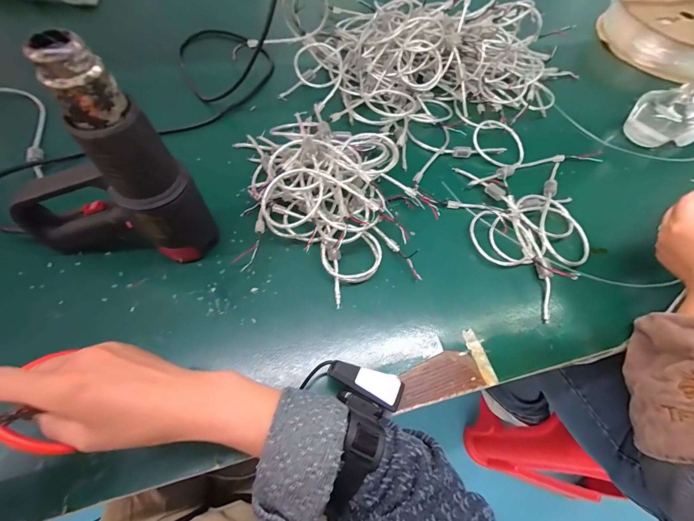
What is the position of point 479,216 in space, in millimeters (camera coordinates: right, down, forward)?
(185, -61, 424)

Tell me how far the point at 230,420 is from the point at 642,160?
2.576ft

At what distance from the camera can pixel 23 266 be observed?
34.2cm

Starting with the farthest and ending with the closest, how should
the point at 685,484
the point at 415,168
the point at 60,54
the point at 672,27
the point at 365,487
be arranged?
1. the point at 672,27
2. the point at 415,168
3. the point at 685,484
4. the point at 365,487
5. the point at 60,54

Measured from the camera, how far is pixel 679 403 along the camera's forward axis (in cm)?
30.1

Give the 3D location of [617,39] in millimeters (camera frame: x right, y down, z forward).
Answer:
(587, -479, 661)

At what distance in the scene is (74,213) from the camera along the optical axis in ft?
1.043

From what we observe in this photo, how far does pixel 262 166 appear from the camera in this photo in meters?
0.427

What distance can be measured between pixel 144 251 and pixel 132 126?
0.184 meters

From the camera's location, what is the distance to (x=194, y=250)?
357 millimetres

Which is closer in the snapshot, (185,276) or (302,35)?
(185,276)

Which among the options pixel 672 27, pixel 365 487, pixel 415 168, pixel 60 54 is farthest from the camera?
pixel 672 27

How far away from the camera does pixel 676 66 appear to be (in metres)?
0.624

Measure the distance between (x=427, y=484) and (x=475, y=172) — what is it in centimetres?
43.0

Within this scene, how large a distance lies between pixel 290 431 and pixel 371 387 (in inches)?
3.47

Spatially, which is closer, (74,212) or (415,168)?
(74,212)

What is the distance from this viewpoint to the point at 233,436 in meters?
0.220

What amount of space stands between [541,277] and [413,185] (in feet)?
0.683

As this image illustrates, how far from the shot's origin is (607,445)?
485 mm

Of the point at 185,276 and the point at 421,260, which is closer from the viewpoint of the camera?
the point at 185,276

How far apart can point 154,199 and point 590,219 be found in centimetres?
78.0

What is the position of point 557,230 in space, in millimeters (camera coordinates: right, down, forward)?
(302, -43, 437)

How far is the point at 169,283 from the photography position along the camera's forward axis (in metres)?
0.352
